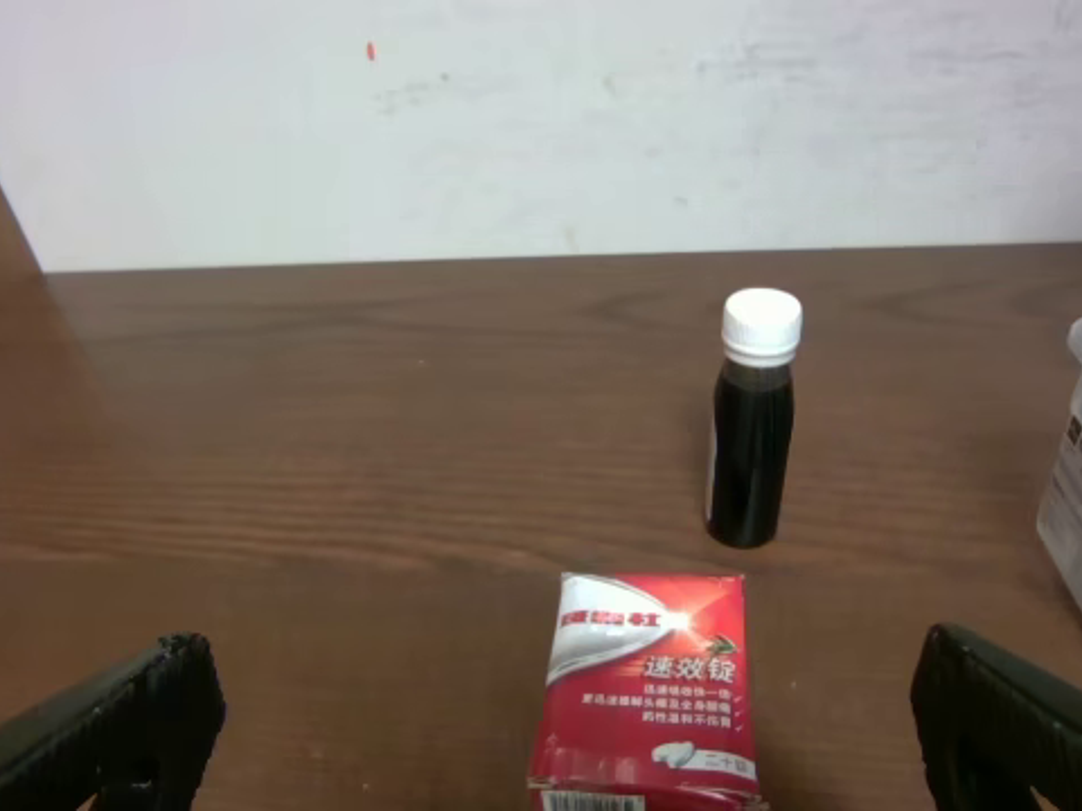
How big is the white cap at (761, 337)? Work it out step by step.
Physical size ≈ 2.9 cm
Edges: (761, 289), (761, 366)
Apparent size = 366 − 289 = 77 px
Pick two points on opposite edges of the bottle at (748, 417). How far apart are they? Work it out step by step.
Physical size ≈ 3.1 cm
Edges: (712, 414), (791, 421)
Apparent size = √((791 − 712)² + (421 − 414)²) = 79 px
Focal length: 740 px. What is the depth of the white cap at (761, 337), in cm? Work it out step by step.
Depth = focal length × physical size ÷ apparent size = 740 × 2.9 ÷ 77 = 27.9 cm
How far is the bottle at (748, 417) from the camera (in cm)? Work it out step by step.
Depth = focal length × physical size ÷ apparent size = 740 × 3.1 ÷ 79 = 29.0 cm
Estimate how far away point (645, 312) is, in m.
0.514
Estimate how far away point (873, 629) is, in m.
0.291
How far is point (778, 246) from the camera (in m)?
0.577
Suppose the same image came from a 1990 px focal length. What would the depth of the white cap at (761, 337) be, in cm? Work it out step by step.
Depth = focal length × physical size ÷ apparent size = 1990 × 2.9 ÷ 77 = 74.9 cm
